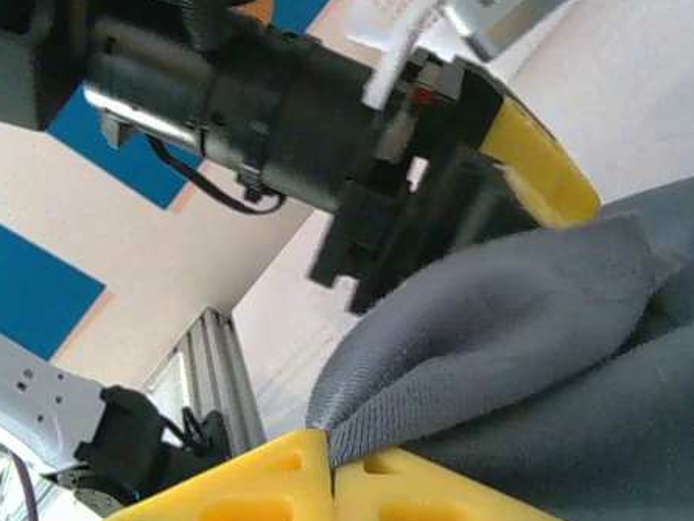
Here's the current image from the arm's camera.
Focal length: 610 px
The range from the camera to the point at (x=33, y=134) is 663 mm.
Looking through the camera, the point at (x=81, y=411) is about 454 mm away.
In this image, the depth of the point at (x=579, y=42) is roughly 515 mm.
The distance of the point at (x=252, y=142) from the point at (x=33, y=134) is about 561 mm.
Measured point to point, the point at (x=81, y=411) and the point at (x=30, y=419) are 41 mm apart.
